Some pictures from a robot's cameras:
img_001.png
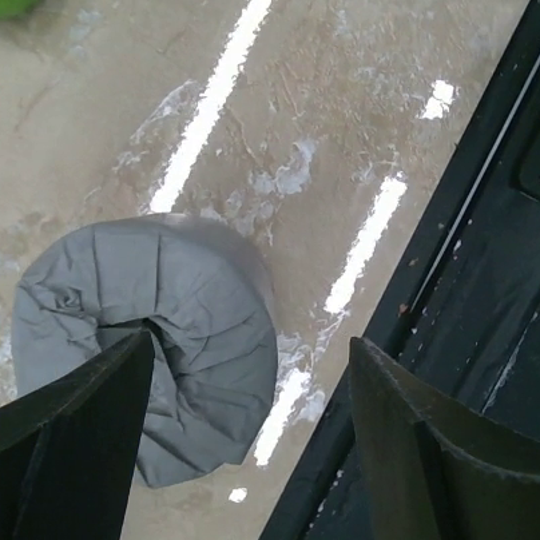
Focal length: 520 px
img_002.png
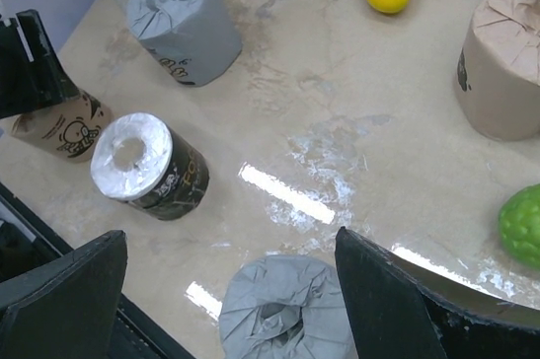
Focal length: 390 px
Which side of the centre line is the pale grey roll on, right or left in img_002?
left

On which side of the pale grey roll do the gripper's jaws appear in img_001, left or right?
right

